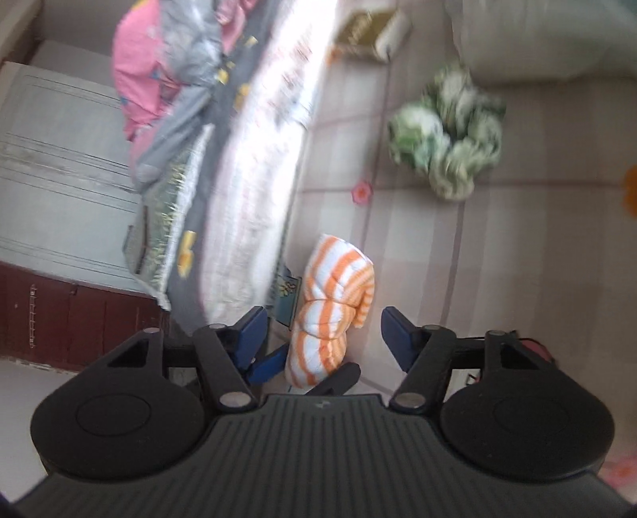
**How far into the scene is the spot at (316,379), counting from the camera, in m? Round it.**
The camera is 0.20 m from the spot at (316,379).

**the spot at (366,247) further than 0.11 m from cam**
yes

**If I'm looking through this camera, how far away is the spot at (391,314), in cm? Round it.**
12 cm, roughly.

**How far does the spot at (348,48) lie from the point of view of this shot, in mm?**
265 mm or so.

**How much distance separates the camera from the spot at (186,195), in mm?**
Roughly 479 mm.

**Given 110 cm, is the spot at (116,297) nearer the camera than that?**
no

